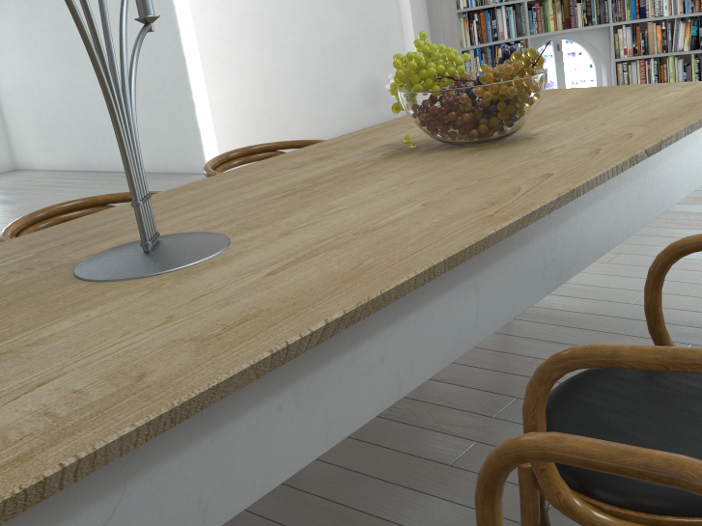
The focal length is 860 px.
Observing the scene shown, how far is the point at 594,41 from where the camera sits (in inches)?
368

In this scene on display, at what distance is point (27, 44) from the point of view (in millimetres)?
8297

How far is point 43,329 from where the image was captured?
1.19m

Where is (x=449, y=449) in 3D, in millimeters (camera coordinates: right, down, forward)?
(262, 495, 2280)

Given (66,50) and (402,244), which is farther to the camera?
(66,50)

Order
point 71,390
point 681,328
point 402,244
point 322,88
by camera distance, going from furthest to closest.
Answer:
point 322,88, point 681,328, point 402,244, point 71,390

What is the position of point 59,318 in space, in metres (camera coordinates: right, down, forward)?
(-0.41, 0.08, 1.23)

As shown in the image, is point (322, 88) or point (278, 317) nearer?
point (278, 317)

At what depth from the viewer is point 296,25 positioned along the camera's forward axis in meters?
7.46

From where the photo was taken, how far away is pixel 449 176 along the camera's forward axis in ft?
5.75

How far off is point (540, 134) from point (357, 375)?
43.3 inches

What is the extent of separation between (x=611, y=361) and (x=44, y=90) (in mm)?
8176

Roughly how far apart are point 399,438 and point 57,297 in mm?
1274

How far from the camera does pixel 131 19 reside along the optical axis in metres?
7.13

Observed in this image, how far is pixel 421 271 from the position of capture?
119 cm

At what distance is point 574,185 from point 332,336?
0.66m

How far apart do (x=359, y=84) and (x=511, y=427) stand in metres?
6.19

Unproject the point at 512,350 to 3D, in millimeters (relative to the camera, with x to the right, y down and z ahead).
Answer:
(532, 290, 2812)

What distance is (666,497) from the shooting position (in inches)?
45.0

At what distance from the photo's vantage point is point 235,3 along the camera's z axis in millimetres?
6935

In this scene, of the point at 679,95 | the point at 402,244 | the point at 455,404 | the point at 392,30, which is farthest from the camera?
the point at 392,30

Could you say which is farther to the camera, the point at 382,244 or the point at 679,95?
the point at 679,95

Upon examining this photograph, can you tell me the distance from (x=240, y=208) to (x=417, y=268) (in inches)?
25.7
